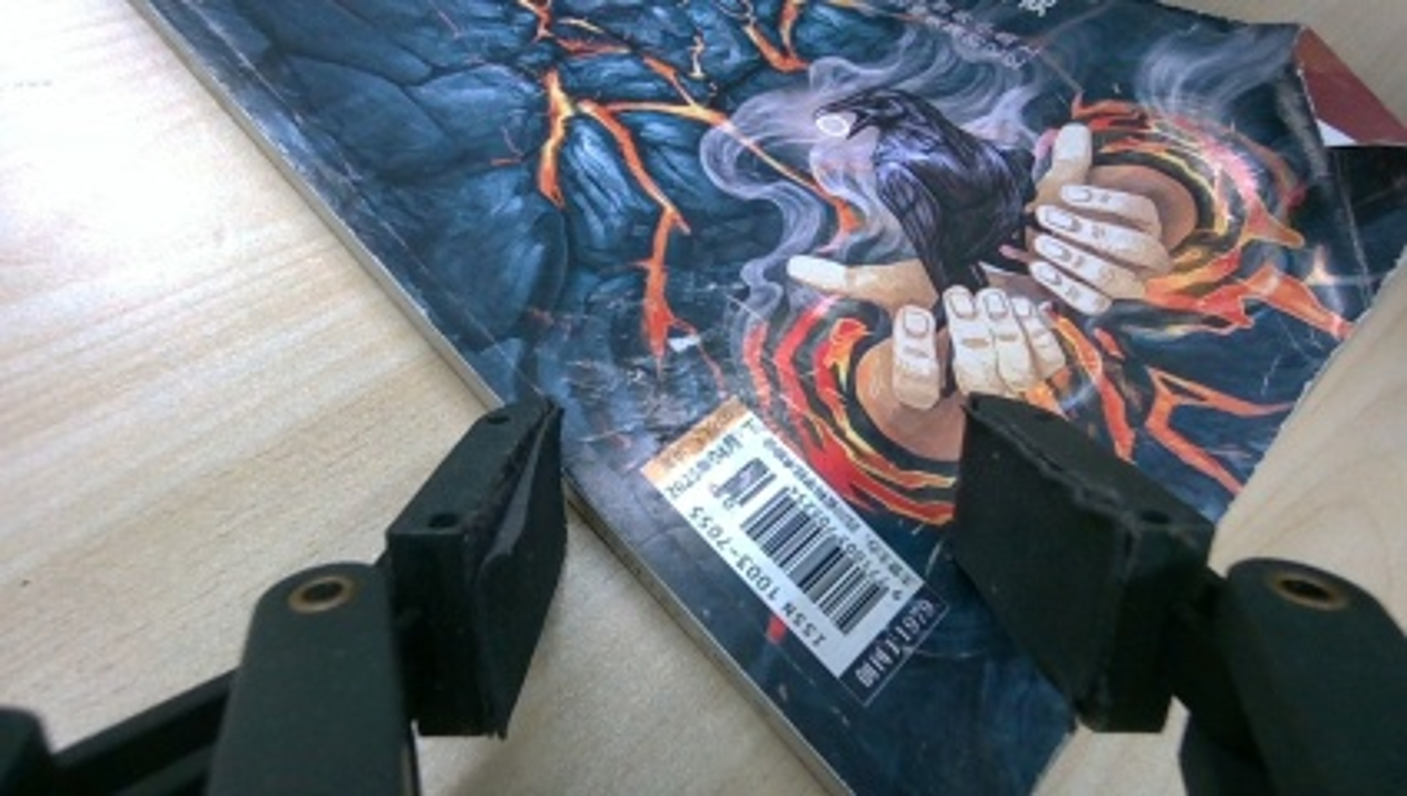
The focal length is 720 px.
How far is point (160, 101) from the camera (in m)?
0.150
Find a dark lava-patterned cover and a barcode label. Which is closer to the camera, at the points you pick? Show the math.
Dark lava-patterned cover: at (582, 164), depth: about 13.3 cm
Barcode label: at (808, 555), depth: about 9.1 cm
Comparison: 9.1 < 13.3
Closer: barcode label
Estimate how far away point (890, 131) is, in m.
0.151
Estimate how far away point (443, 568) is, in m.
0.064
